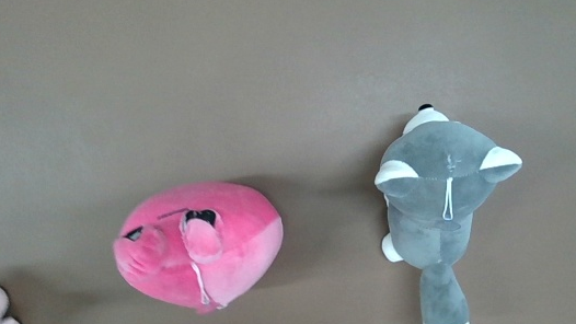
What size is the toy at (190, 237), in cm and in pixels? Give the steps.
Physical size ≈ 15.3 cm
Edges: (135, 208), (262, 274)
Apparent size = √((262 - 135)² + (274 - 208)²) = 143 px
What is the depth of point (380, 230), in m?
0.57
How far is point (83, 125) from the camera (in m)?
0.55
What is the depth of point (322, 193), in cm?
56.5
